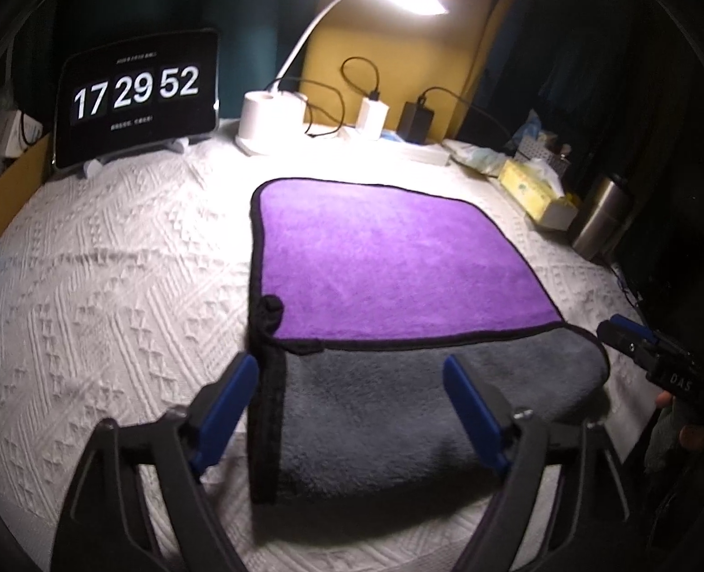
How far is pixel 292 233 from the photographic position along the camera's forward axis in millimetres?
223

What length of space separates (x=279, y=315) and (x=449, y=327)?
0.397 feet

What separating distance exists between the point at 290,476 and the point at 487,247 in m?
0.29

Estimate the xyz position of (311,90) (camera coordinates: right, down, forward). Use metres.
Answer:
(-0.065, -0.320, 0.370)

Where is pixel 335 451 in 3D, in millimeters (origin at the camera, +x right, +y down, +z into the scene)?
(-7, 72, 105)

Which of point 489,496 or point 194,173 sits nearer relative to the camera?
point 489,496

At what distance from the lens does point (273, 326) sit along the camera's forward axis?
6.13 inches

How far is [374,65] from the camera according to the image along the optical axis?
0.34m

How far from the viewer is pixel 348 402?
137mm

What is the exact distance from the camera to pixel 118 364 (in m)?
0.12

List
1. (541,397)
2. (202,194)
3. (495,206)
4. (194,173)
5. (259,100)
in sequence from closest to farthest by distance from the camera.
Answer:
(541,397), (202,194), (194,173), (259,100), (495,206)

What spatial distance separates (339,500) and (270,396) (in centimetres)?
5.7

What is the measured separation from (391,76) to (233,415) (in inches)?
19.14

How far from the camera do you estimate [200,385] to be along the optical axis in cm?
12.9

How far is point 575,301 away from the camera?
0.911ft

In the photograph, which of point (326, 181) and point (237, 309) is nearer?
point (237, 309)

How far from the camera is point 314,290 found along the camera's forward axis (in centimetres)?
19.0

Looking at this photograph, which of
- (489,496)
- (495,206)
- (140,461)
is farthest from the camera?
(495,206)

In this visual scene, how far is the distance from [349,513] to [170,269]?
0.19m

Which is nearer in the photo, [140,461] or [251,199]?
[140,461]

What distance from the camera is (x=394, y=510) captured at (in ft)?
0.36

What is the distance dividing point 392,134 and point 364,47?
16.3 centimetres

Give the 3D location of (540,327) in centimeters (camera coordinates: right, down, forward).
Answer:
(18.0, 3.9, 22.0)
